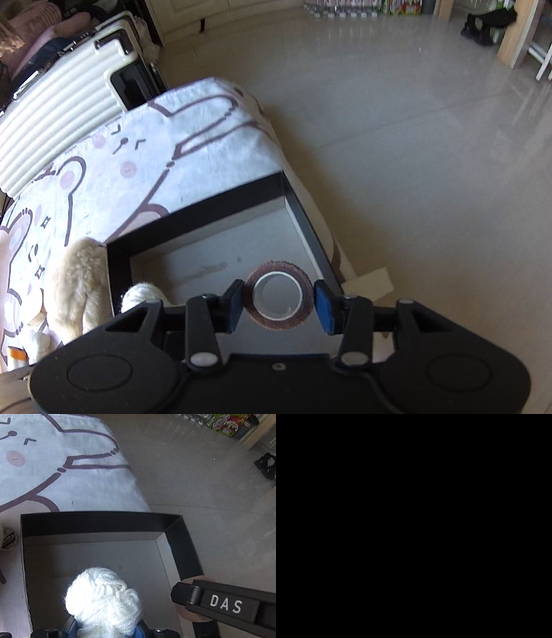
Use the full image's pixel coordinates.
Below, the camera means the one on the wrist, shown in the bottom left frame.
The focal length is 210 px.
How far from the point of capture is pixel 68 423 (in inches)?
15.98

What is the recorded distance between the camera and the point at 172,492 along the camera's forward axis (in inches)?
28.47

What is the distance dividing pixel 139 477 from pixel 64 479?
39.4 centimetres

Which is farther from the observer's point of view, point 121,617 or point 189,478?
point 189,478

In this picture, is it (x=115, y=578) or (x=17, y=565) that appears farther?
(x=17, y=565)

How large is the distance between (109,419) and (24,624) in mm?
873

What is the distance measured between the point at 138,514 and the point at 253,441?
73.14 inches

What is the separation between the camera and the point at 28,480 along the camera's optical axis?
0.953ft

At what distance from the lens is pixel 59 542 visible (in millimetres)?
248

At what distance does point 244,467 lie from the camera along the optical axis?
1302 millimetres

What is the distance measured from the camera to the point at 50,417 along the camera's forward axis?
38.9 cm

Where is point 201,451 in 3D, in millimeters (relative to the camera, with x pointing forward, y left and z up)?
(1061, -345, 408)

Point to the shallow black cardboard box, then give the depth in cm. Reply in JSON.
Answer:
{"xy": [174, 534], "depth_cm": 29.4}

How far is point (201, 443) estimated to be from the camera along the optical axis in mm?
1136

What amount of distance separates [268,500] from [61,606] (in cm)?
145.1

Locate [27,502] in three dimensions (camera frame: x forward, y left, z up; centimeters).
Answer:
(26.8, 15.0, 3.8)

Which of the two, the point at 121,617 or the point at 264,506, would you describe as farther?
the point at 264,506

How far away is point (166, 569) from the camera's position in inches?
12.09
